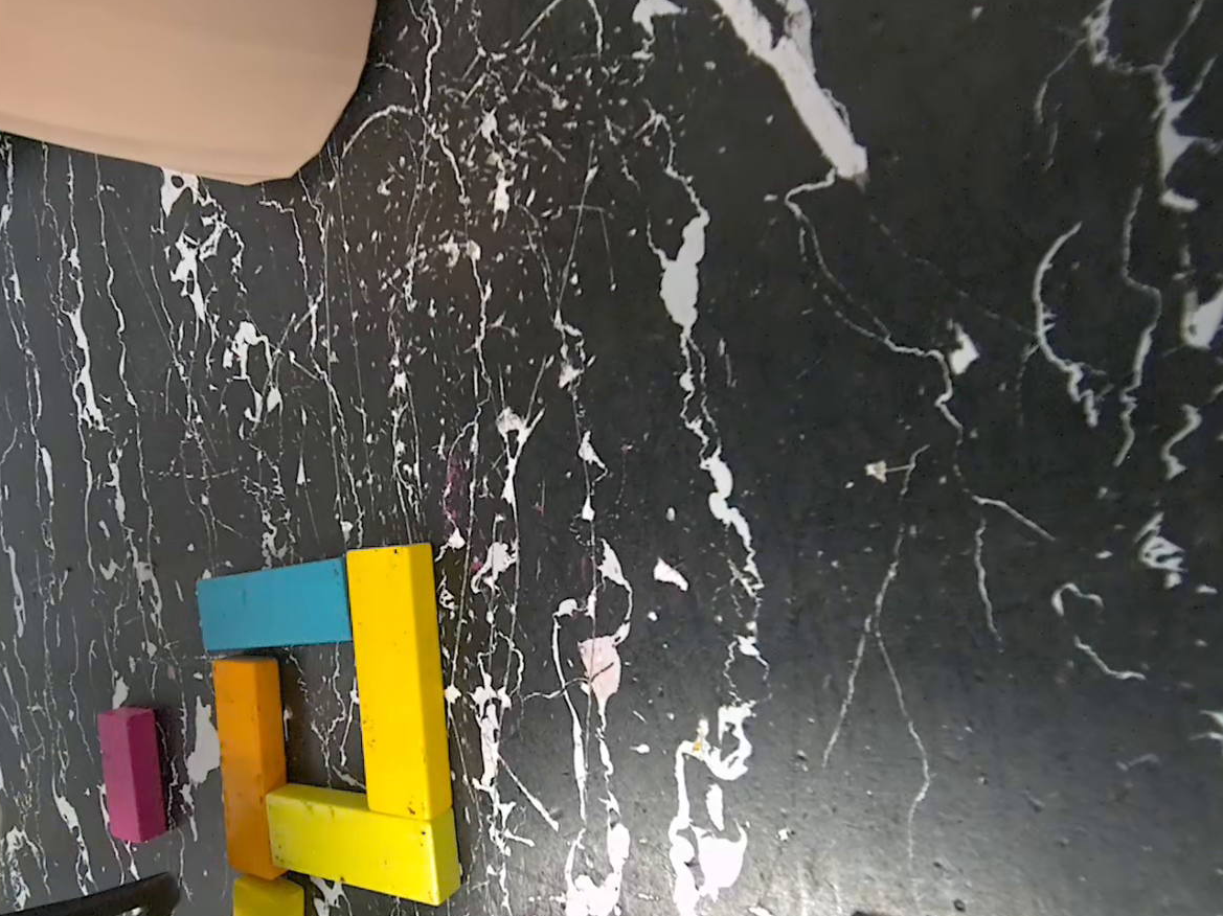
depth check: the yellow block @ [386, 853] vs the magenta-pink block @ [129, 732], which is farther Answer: The magenta-pink block.
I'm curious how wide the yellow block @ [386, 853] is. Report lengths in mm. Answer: 31 mm.
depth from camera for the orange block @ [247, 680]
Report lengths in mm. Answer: 294 mm.
